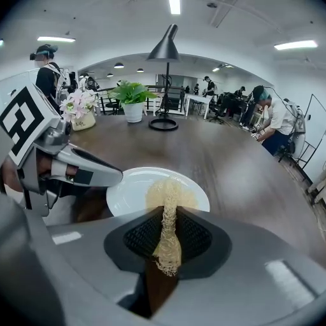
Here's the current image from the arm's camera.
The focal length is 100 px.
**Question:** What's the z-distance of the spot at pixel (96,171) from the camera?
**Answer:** 11.4cm.

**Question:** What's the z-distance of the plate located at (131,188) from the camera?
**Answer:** 17.3cm.

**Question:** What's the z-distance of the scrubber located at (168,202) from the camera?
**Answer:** 10.2cm.

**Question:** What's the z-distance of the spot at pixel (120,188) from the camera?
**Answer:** 16.5cm.

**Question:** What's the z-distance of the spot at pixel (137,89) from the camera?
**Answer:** 34.9cm.

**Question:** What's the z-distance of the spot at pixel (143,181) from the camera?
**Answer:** 18.7cm.

